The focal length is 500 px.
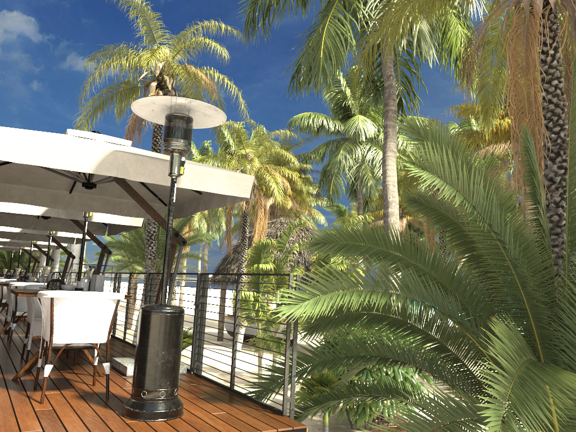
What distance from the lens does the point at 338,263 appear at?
11.0m

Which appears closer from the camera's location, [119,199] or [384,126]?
[119,199]

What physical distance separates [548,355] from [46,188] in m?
5.37

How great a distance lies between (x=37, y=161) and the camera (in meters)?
3.58

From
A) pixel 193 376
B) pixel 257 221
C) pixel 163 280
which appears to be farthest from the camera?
pixel 257 221

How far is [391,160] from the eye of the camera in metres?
11.9

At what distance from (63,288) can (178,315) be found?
1.58 meters

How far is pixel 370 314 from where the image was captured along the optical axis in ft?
17.5

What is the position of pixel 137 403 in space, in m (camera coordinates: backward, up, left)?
(-3.25, -1.28, 0.98)

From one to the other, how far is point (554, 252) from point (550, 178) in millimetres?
955

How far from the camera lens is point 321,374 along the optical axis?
929cm

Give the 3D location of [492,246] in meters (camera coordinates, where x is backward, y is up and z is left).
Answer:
(-4.43, -0.36, -1.82)

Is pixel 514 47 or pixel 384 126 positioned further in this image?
pixel 384 126

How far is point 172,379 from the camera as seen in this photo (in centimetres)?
334

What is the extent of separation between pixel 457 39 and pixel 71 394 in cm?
1418

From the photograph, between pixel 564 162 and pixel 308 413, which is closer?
pixel 308 413

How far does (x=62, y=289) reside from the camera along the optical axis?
4.41 metres

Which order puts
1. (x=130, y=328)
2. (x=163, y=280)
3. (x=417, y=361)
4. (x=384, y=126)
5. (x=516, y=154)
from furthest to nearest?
1. (x=130, y=328)
2. (x=516, y=154)
3. (x=384, y=126)
4. (x=417, y=361)
5. (x=163, y=280)

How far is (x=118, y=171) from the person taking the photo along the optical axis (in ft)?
12.7

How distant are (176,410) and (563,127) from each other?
5.92 meters

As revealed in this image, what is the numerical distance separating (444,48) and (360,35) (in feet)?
7.90

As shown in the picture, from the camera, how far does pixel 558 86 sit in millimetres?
6641

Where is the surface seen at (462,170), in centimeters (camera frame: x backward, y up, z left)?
(-464, 33, -162)
